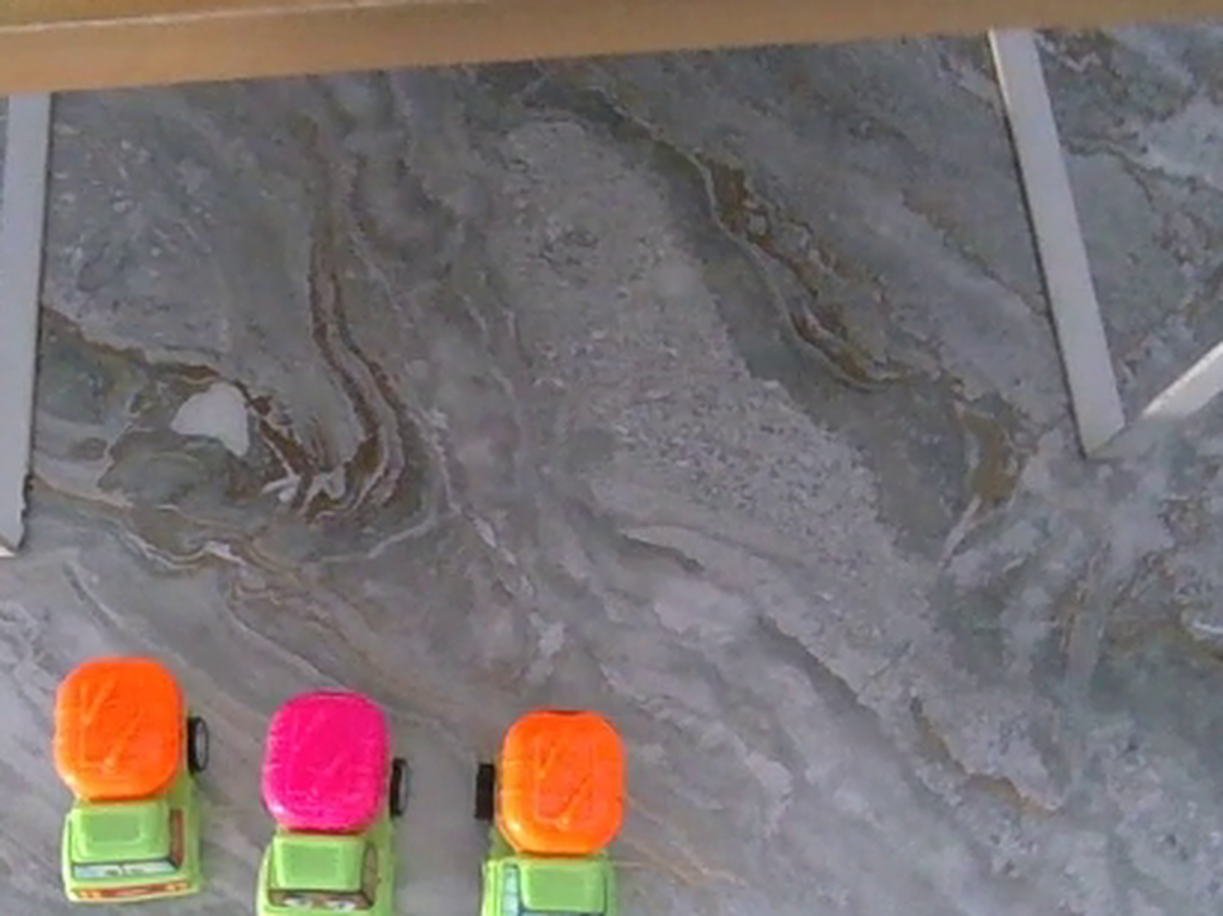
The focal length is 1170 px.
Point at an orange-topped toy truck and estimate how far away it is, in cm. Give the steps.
Position in the image: (554, 786)
Endpoints: (492, 829), (617, 829)
Span in the image = 617 - 492 = 125 px
Physical span ≈ 2.6 cm
Depth = focal length × physical span / span in the image = 1170 × 2.6 / 125 = 24.3 cm
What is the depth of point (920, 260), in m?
0.313
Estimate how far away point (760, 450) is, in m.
0.297
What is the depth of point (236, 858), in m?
0.268
